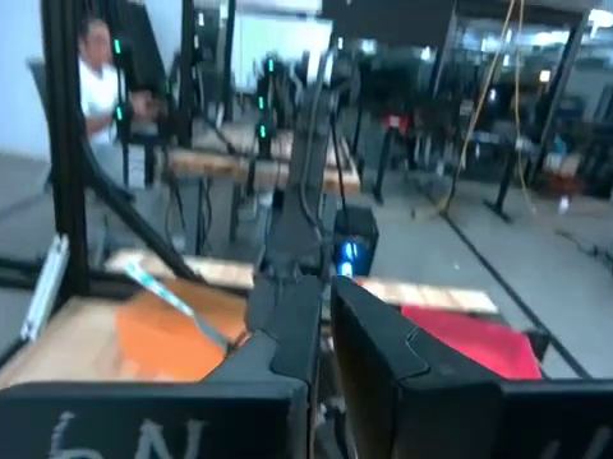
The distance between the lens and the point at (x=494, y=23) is 14.0 feet.
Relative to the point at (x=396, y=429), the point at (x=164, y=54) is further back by 6.7 feet.
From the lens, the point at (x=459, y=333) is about 2.1 feet away.
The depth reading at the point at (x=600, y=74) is 14.8 feet.
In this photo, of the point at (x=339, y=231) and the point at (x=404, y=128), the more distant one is the point at (x=404, y=128).
